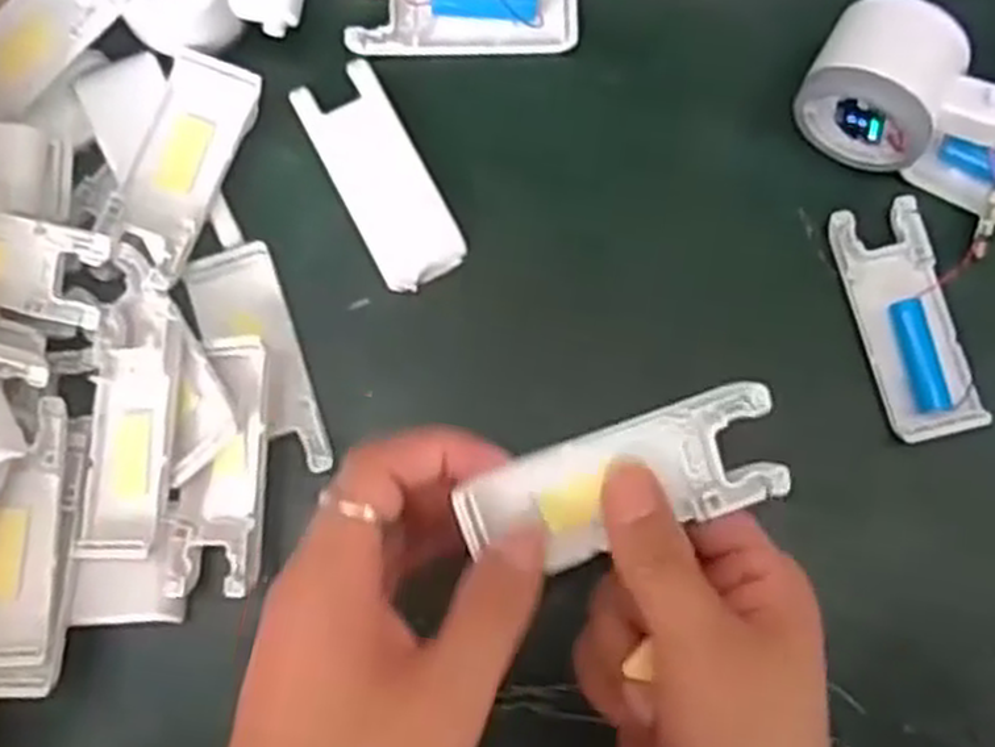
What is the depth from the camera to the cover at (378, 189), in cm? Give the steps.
Edge pixels: (347, 65), (453, 269)
Physical size parallel to the image plane: about 10.1 cm
Size in pixels = sqrt((453 - 347)^2 + (269 - 65)^2) = 230 px
Focal length: about 1000 px
Distance from the camera = focal length * physical size / size in pixels = 1000 * 10.1 / 230 = 43.9 cm
